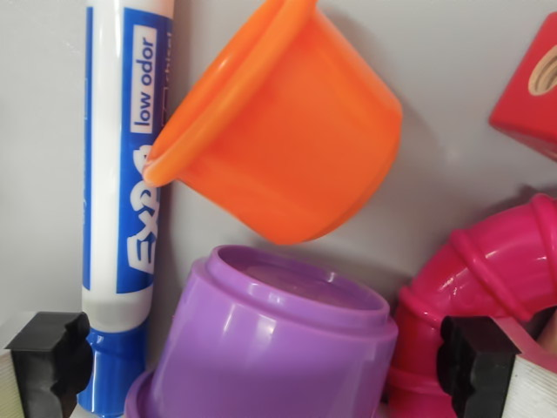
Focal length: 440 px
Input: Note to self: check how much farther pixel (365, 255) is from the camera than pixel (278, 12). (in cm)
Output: 5.4
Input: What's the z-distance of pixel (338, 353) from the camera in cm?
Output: 8.3
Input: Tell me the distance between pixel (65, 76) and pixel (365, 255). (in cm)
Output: 9.3
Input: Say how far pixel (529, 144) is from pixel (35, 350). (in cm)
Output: 12.1
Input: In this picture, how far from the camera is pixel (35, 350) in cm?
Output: 8.6
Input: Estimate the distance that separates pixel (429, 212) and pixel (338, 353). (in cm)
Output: 5.7
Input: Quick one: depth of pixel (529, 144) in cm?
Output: 11.1
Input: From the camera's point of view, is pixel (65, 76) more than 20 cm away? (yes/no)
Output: no
